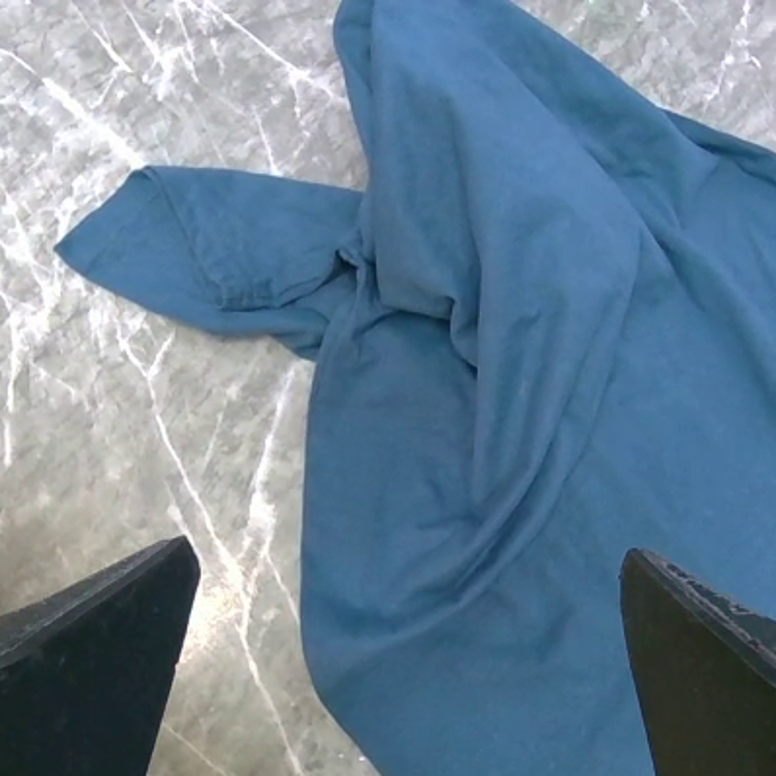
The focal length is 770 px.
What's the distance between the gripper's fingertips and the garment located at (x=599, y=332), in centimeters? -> 27.1 cm
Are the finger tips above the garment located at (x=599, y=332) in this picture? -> no
